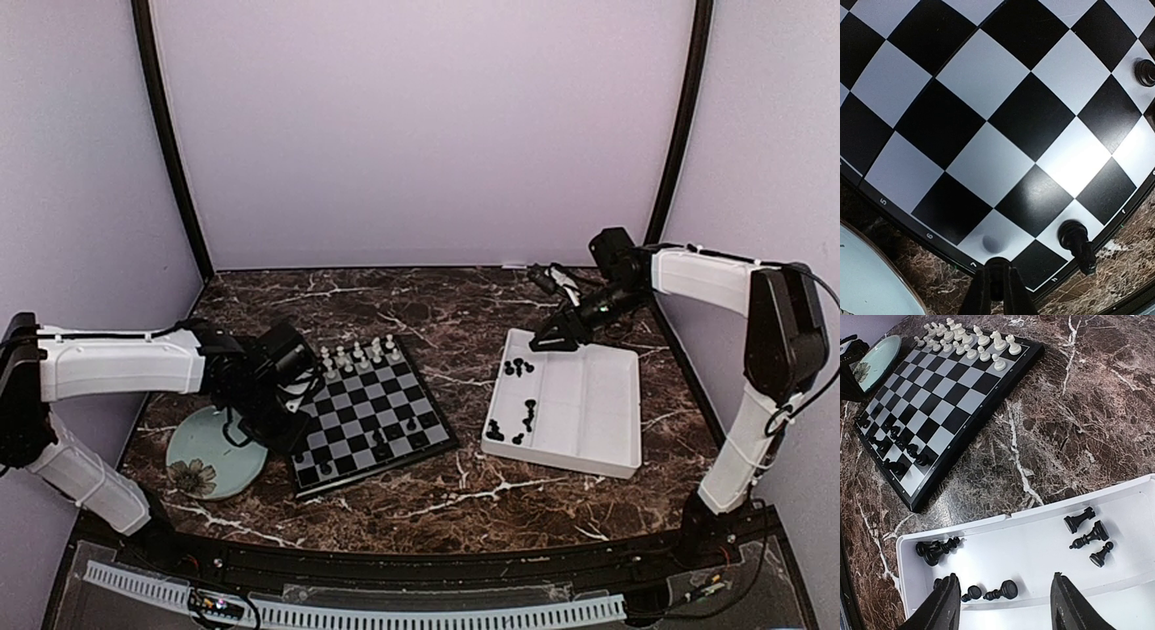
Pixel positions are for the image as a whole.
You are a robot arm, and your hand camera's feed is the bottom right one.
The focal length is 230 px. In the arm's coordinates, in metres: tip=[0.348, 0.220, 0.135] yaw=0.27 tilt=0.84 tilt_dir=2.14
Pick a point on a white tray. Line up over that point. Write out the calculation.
White tray: at (1030, 557)
Where the gripper would land: (1045, 567)
Offset right in the picture ≈ -0.015 m
Offset up in the picture ≈ 0.010 m
Picture right, in the arm's axes = (cos(yaw), sin(yaw)) = (cos(0.27), sin(0.27)) = (0.964, 0.267)
Picture up, in the arm's axes = (-sin(yaw), cos(yaw)) = (-0.267, 0.964)
Move = offset right * picture right + offset up * picture up = -0.015 * (0.964, 0.267) + 0.010 * (-0.267, 0.964) = (-0.017, 0.006) m
Goal = tip + move = (0.348, 0.220) + (-0.017, 0.006) = (0.331, 0.226) m
Distance to move = sqrt((-0.017)^2 + 0.006^2) = 0.018 m
Already lined up (within 0.02 m)? 0.018 < 0.02, so yes
